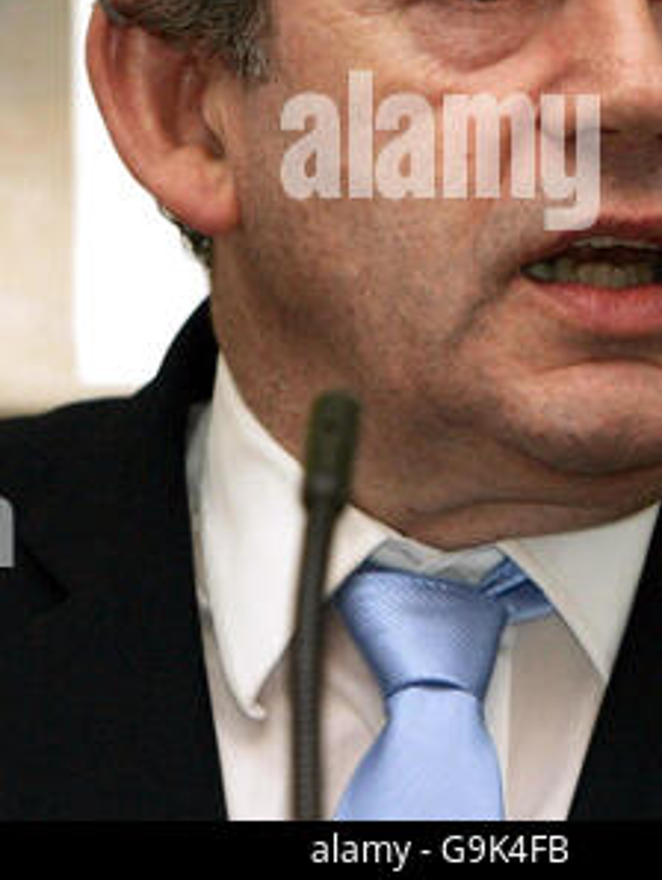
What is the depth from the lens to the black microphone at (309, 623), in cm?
179.9
